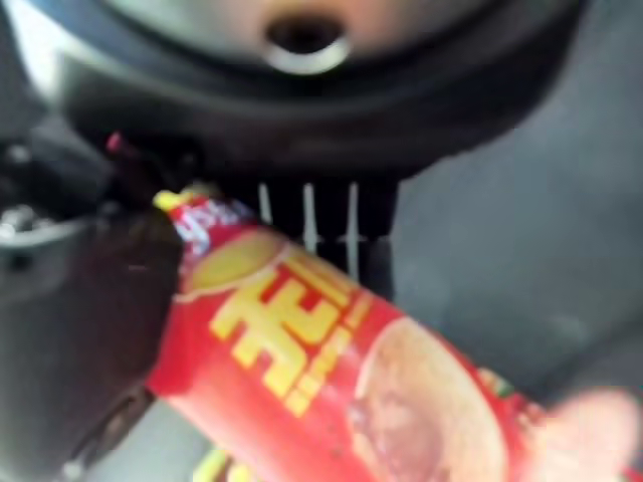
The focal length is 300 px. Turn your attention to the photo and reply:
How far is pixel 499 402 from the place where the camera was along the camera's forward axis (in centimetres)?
6.0

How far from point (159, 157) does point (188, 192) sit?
1.2 cm

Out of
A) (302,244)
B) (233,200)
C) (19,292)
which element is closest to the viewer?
(19,292)

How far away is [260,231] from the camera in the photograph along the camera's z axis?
0.246ft

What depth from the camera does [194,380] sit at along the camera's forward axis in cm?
6.1

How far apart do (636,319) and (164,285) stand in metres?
0.30

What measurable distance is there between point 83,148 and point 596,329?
30.4 centimetres

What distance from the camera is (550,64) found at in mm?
68

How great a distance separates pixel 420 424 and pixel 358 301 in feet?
0.08

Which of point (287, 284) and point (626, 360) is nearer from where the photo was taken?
point (287, 284)

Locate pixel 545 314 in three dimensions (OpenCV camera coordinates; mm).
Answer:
(172, 49, 233)

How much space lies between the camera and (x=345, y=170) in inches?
3.16

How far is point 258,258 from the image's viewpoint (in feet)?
0.23

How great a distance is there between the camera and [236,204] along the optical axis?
0.08 meters

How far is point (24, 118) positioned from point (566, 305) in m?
0.33

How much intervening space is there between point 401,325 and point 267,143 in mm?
51

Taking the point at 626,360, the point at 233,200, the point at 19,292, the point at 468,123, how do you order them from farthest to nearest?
the point at 626,360
the point at 233,200
the point at 468,123
the point at 19,292

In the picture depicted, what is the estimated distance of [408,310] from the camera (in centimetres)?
27.6

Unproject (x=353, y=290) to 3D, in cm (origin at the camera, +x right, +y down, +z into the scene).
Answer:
(0.7, 0.8, 6.3)

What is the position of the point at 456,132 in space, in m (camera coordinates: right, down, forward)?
(0.027, -0.024, 0.061)

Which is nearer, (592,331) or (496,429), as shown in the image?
(496,429)

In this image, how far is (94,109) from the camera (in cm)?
5.5

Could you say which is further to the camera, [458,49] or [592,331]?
[592,331]
